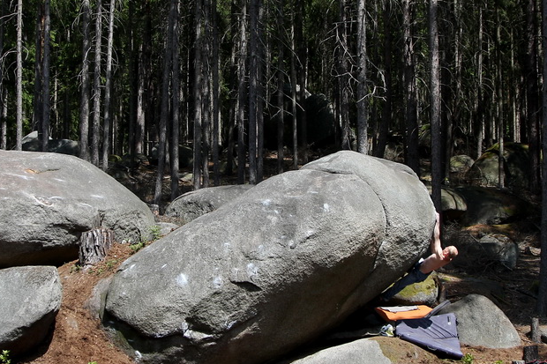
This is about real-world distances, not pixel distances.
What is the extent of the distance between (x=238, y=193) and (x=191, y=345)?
18.5 feet

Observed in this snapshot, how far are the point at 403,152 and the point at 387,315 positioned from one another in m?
19.5

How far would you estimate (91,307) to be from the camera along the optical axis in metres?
9.71

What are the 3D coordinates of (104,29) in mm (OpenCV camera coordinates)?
(-5484, -4949, 23486)

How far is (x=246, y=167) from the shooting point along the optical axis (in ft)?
96.7

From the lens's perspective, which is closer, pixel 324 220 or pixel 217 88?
pixel 324 220

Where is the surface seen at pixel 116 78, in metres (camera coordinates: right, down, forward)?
(-6.68, -4.44, 30.91)

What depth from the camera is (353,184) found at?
32.4ft

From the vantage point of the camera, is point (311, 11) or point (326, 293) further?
point (311, 11)

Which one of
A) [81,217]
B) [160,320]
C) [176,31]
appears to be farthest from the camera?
[176,31]

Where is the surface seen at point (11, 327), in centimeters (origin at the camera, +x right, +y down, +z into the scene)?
(-327, 182, 905)

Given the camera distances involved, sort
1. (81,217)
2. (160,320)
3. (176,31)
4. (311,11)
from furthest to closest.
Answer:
(311,11)
(176,31)
(81,217)
(160,320)

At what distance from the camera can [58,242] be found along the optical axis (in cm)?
1125

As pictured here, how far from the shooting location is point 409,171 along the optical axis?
11012 mm

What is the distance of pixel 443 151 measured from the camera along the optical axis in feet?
84.0

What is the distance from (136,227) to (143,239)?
23 cm

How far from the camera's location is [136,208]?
1227cm

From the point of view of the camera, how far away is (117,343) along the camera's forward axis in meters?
9.32

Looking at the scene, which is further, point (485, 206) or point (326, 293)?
point (485, 206)

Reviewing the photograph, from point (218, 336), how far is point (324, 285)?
1507mm

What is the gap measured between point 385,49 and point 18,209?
1591 centimetres

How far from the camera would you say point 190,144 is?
3487cm

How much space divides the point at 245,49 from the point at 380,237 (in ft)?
47.7
